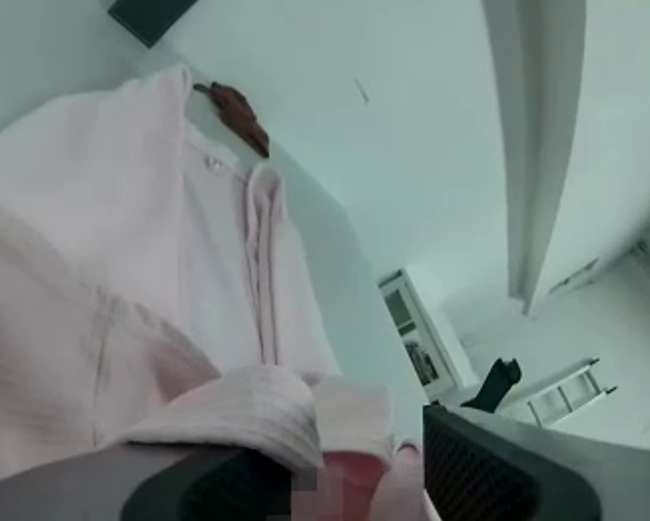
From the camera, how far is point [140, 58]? Looks like 351 mm.
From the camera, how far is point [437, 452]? Looks like 80 mm.
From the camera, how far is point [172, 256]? Looks like 224 mm.
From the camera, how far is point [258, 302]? Looks like 304 mm.
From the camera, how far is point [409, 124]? Looks like 750 mm.
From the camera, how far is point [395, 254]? Looks like 1282 mm.
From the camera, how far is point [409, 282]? Roughly 1372 mm.
